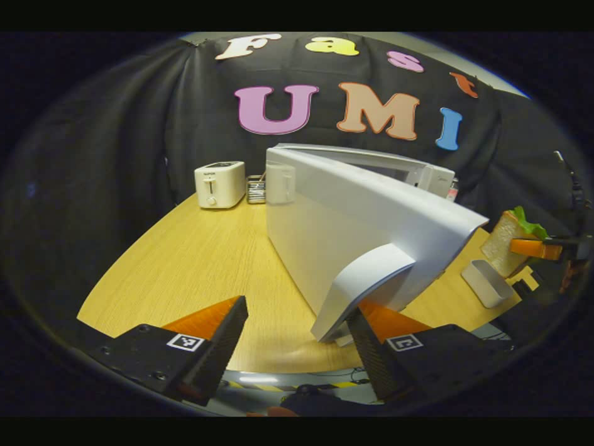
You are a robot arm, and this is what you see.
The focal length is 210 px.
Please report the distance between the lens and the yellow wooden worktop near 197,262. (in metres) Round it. It's about 0.34 metres away.
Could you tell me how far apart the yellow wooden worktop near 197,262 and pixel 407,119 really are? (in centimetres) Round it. It comes to 88 centimetres.
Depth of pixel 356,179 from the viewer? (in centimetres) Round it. Roughly 14 centimetres.
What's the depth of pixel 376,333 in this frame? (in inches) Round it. That's 3 inches.
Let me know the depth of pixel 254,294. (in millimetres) I'd estimate 284 millimetres.
